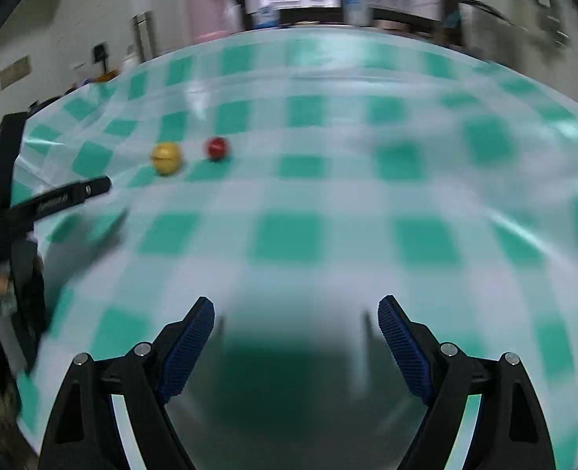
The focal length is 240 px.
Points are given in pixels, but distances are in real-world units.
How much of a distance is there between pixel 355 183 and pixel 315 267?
4.29 inches

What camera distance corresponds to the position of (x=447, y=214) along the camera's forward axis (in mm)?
187

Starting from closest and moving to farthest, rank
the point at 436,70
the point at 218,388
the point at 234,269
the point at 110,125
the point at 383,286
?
the point at 218,388 < the point at 383,286 < the point at 234,269 < the point at 436,70 < the point at 110,125

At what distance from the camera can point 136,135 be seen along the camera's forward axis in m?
0.333

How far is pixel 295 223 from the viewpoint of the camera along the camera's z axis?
7.67 inches

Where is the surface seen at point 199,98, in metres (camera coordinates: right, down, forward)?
(-0.147, -0.220, 0.326)

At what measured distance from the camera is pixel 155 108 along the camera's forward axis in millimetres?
339

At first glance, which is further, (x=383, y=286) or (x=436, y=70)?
(x=436, y=70)

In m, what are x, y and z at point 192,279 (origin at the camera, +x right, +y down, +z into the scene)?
(-0.070, 0.032, 0.163)

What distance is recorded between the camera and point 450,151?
20.5 cm

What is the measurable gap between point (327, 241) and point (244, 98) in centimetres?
26.9

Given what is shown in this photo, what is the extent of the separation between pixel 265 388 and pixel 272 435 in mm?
27

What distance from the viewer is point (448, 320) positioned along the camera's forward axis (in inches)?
4.81

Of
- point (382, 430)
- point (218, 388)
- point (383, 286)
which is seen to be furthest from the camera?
point (383, 286)

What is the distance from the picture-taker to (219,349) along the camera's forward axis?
12.6 cm

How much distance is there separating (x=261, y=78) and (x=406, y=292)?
344 millimetres

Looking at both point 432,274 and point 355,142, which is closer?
point 432,274

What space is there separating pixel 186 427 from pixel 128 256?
15.6 cm

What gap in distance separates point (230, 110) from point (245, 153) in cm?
9.4

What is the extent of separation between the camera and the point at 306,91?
303 millimetres

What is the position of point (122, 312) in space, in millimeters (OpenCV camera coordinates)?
(-127, 58, 144)

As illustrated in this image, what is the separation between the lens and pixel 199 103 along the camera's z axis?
327 millimetres

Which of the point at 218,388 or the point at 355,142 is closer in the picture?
the point at 218,388
